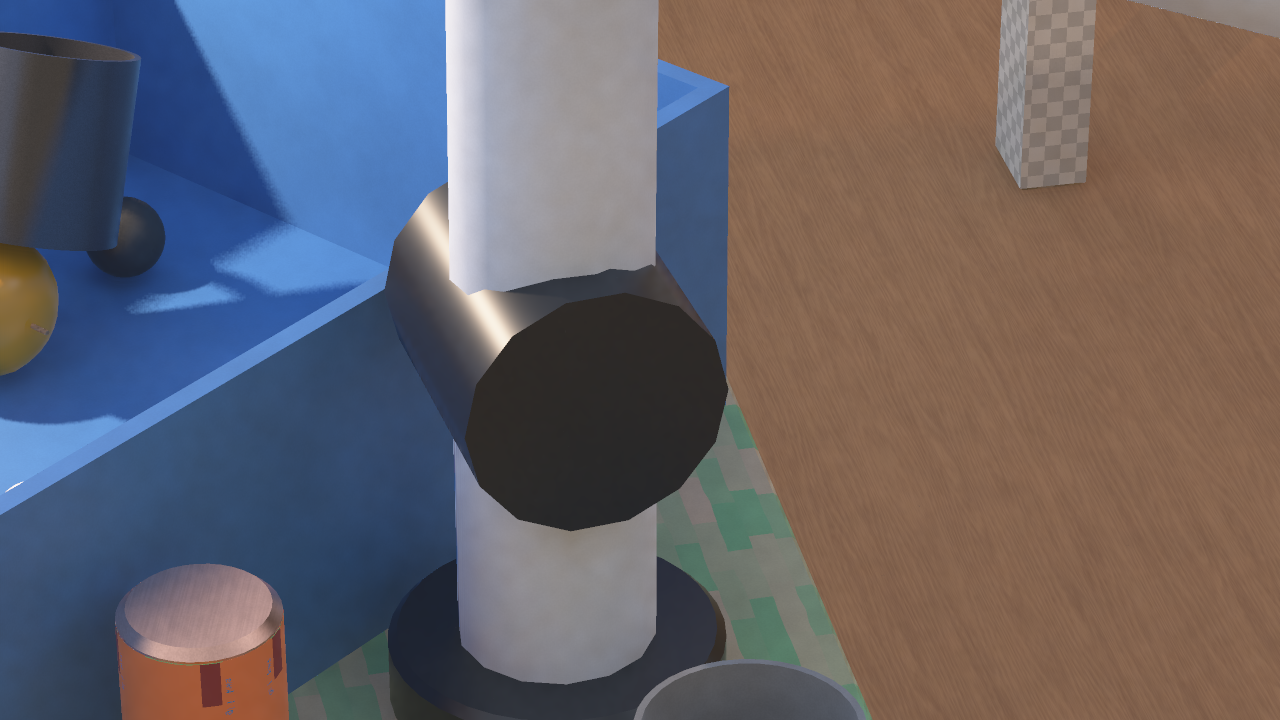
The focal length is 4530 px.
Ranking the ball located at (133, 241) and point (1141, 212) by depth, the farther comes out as point (1141, 212).
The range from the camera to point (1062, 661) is 3.3 m.
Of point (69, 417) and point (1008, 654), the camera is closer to point (69, 417).
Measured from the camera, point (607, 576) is 1.9 m away.
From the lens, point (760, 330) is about 3.7 m away.
